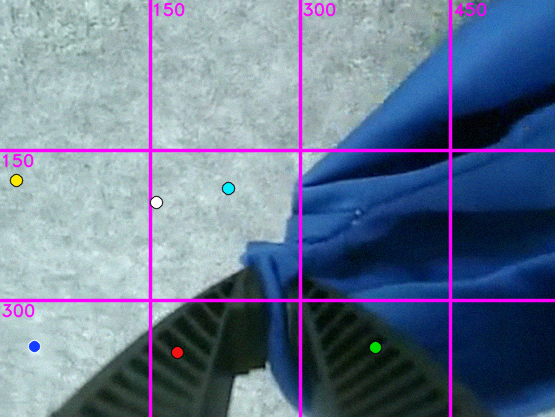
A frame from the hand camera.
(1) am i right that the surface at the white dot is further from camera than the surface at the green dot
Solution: Yep
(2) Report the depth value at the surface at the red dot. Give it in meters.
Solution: 0.11 m
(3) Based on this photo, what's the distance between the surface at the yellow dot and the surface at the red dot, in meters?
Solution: 0.19 m
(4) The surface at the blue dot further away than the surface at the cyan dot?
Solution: Yep
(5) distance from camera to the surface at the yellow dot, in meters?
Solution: 0.27 m
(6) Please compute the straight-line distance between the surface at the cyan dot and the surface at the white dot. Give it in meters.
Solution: 0.03 m
